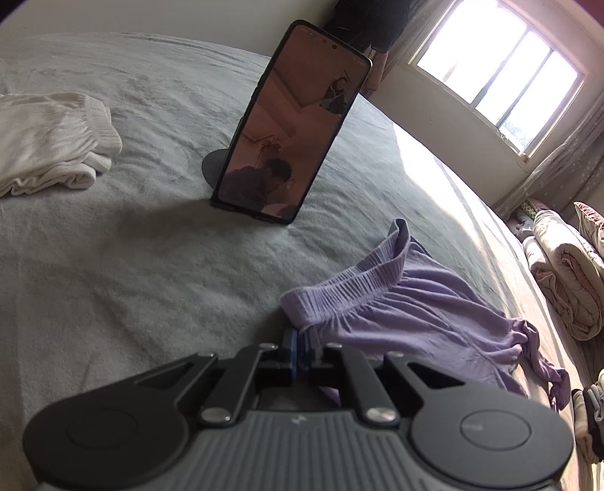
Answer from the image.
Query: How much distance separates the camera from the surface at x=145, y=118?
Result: 24.3 centimetres
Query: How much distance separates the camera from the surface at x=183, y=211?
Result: 19.0 centimetres
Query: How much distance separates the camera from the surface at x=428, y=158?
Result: 107.2 centimetres
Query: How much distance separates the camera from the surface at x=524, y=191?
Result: 171.6 centimetres
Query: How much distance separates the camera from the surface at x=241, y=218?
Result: 21.8 centimetres
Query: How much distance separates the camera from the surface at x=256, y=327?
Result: 15.9 centimetres
